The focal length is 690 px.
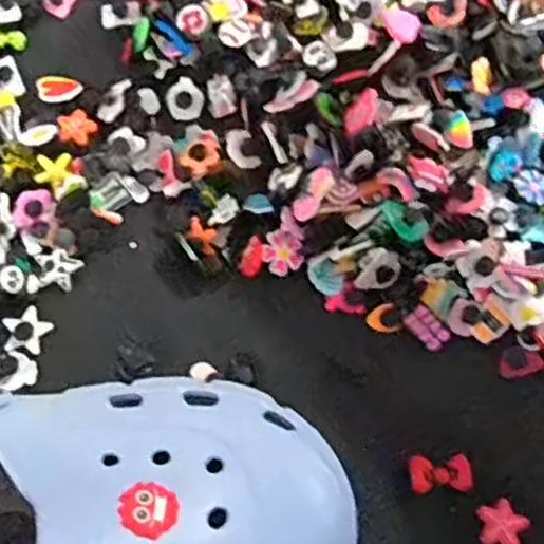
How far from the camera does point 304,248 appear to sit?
404mm

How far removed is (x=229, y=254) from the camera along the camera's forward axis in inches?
16.25

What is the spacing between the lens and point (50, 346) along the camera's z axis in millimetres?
398

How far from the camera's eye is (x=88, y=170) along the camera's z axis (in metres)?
0.422

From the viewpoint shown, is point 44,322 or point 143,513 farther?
point 44,322

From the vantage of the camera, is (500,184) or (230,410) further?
(500,184)

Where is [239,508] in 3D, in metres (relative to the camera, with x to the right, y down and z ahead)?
(-0.014, 0.101, 0.289)

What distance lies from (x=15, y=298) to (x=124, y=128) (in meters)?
0.125

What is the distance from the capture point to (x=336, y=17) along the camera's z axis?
469mm

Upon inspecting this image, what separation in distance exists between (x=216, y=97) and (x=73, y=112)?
0.304ft

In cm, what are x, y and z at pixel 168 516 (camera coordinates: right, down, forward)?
(-4.2, 9.9, 27.8)

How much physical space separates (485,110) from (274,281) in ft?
0.577

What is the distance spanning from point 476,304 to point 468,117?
12.5 cm

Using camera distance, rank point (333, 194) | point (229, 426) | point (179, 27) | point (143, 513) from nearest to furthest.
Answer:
point (143, 513) < point (229, 426) < point (333, 194) < point (179, 27)

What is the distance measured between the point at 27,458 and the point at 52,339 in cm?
11.3

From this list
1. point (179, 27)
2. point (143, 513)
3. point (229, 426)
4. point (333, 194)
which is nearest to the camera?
point (143, 513)

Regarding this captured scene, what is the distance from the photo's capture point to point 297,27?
1.546ft

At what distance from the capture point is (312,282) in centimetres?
40.5

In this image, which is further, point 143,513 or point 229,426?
point 229,426

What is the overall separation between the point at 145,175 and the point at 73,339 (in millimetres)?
111

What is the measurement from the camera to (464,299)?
0.391 meters

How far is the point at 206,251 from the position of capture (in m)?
0.410

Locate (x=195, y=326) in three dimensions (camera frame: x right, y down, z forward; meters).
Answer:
(-0.044, 0.032, 0.400)
